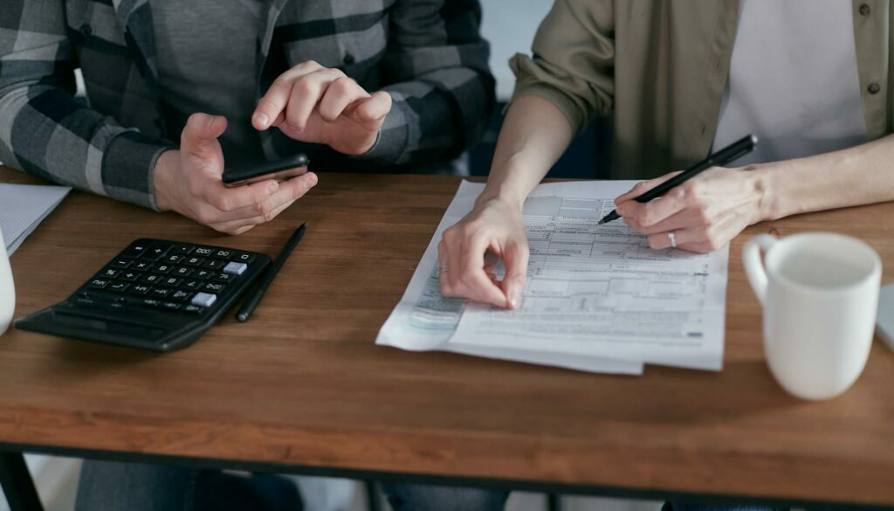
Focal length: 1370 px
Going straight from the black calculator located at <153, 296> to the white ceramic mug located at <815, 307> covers nineteen inches.
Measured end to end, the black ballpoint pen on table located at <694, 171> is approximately five inches.
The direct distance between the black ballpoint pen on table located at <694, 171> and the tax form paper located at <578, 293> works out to five inches.
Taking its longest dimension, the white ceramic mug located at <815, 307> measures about four inches.
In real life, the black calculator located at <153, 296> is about eight inches long.
